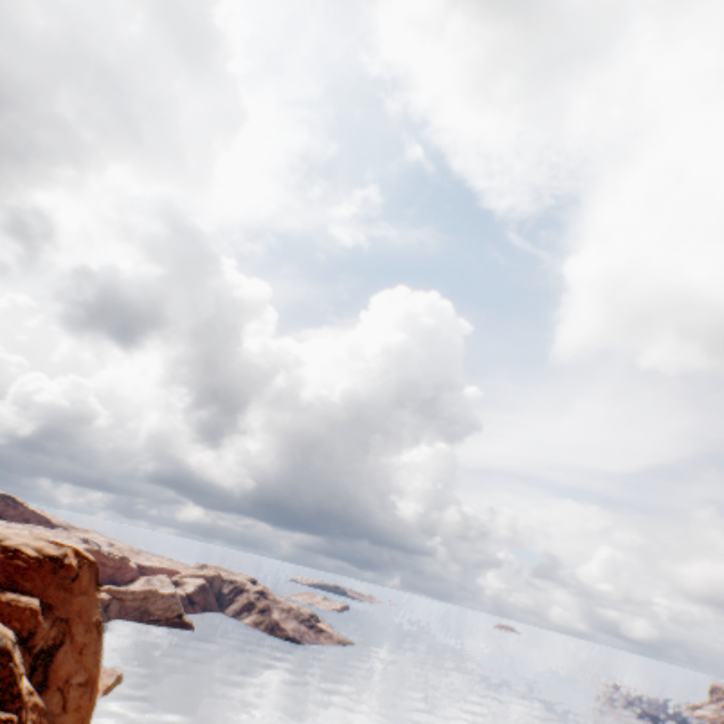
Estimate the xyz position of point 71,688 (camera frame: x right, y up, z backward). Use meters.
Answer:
(-26.62, -30.10, -47.18)

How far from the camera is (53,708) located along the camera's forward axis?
148 ft

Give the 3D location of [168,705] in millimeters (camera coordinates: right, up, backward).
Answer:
(-25885, -46141, -69349)

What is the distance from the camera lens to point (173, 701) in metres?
71.3

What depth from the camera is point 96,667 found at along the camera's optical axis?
50.9m

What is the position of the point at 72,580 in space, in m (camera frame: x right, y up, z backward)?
(-27.68, -21.23, -50.85)

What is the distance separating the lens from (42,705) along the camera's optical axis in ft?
130

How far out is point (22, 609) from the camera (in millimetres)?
43106

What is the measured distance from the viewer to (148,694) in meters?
71.5

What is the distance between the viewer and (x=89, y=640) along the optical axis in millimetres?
51362

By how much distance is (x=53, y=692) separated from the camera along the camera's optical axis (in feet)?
149

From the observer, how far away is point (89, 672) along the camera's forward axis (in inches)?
1960
